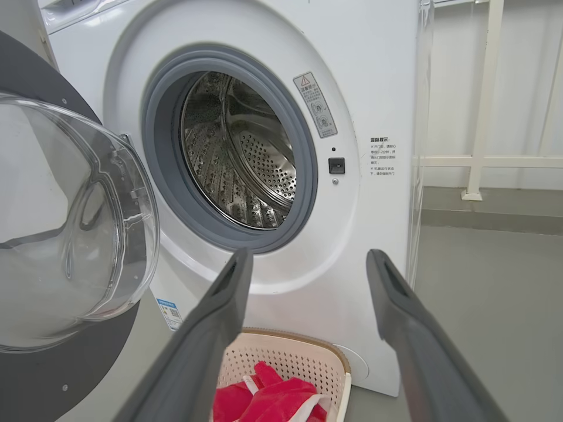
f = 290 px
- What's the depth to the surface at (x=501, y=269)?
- 766mm
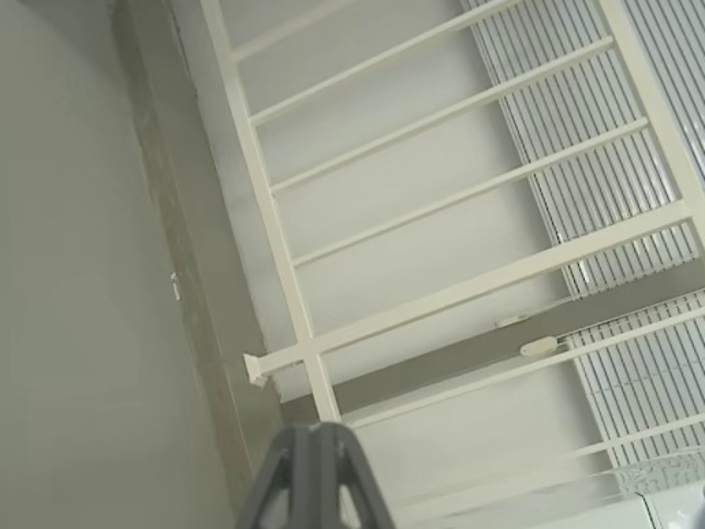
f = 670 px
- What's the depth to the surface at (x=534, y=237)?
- 1195mm
